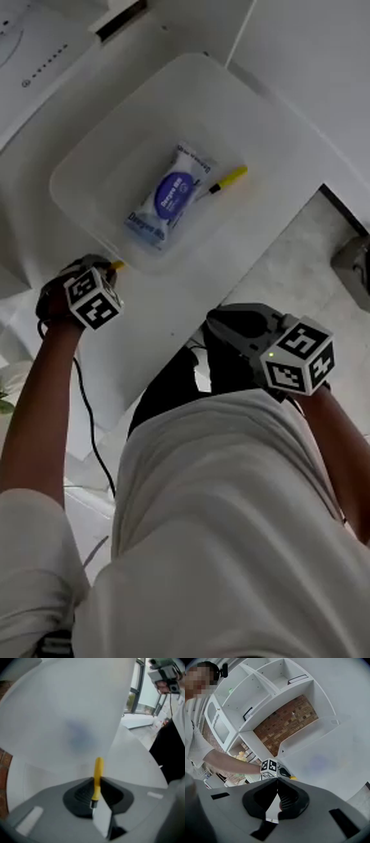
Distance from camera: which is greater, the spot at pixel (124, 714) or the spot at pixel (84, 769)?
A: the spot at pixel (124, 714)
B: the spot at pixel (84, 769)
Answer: A: the spot at pixel (124, 714)
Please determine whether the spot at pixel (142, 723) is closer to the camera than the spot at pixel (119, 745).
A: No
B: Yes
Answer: A: No
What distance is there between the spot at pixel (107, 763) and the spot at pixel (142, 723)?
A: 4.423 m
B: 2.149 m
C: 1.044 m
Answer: B: 2.149 m
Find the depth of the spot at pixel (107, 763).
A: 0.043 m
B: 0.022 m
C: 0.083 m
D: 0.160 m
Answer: D: 0.160 m
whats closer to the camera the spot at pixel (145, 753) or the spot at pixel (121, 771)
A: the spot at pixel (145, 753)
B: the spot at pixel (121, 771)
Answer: B: the spot at pixel (121, 771)
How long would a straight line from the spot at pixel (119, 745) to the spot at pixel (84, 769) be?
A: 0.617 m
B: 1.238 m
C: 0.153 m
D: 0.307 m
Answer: C: 0.153 m
